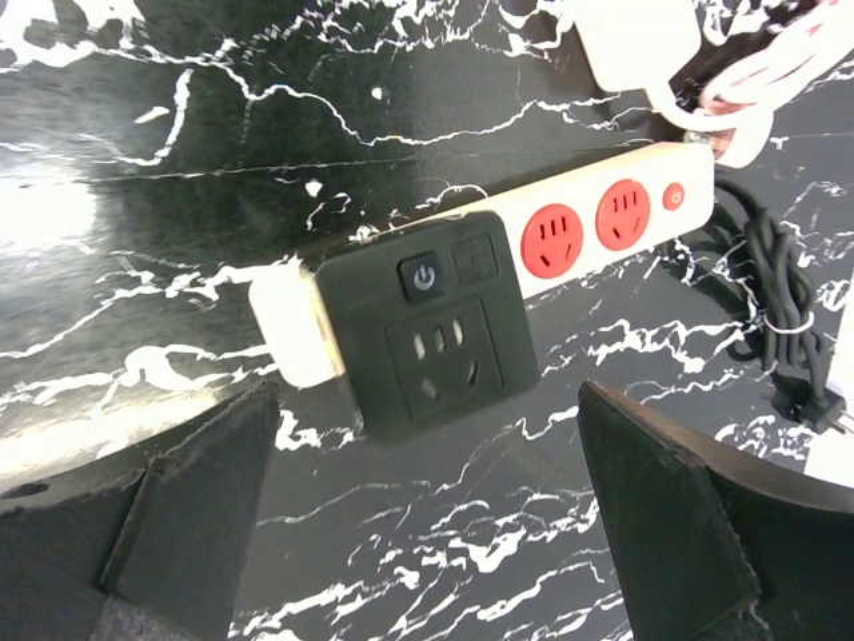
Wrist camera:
tool tip to the white power strip located at <574, 223>	0.14 m
